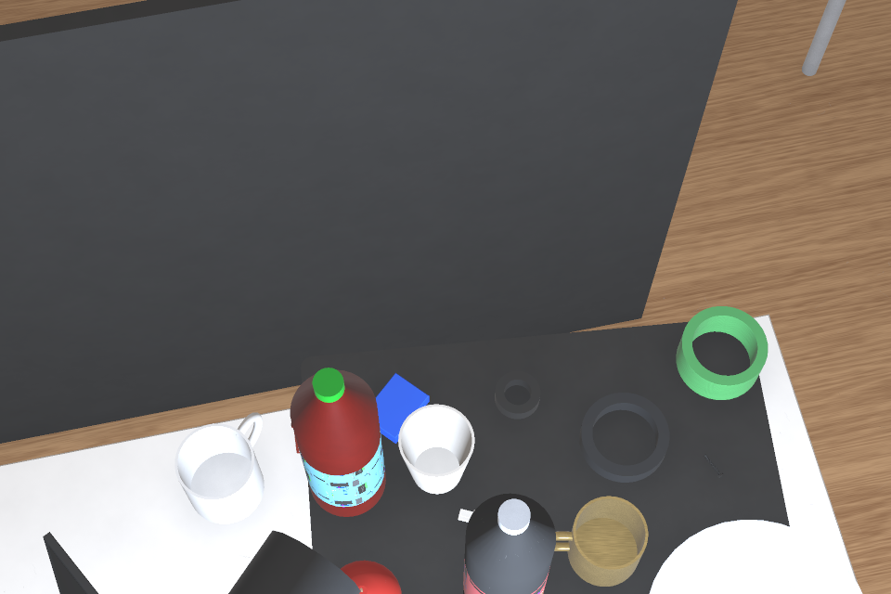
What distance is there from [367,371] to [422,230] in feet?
1.22

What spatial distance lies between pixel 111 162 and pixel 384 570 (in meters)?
0.58

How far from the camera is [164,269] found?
79.17 inches

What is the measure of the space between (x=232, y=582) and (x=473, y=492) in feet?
0.95

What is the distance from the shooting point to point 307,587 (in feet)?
3.50

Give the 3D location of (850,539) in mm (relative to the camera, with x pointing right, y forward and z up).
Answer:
(656, 2381, -393)

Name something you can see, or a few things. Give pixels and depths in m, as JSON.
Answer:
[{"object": "bottle", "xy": [508, 547], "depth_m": 1.379}]

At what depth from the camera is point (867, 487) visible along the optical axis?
2417 mm

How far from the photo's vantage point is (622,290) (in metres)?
2.41

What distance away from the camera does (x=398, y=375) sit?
172.4 cm

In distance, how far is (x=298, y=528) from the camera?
1.67 m

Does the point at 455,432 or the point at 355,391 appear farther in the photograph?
the point at 455,432

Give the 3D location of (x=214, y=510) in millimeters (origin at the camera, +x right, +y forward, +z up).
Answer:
(-255, 1624, -236)

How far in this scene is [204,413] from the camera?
2471 millimetres

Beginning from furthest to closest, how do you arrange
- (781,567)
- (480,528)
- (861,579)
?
(861,579)
(781,567)
(480,528)

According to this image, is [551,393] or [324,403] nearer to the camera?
[324,403]

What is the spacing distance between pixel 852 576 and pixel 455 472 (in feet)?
1.50

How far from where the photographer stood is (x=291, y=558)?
3.518 ft
